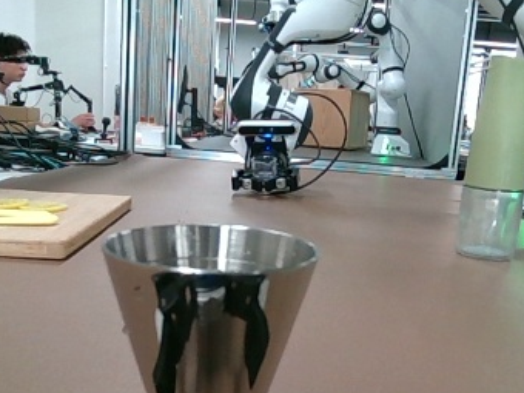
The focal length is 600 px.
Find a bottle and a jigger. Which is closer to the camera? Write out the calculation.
Bottle: at (490, 207), depth ≈ 69.7 cm
Jigger: at (210, 296), depth ≈ 11.5 cm
Comparison: 11.5 < 69.7
Answer: jigger
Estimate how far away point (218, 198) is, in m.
1.072
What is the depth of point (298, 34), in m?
1.244
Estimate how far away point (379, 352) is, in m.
0.390
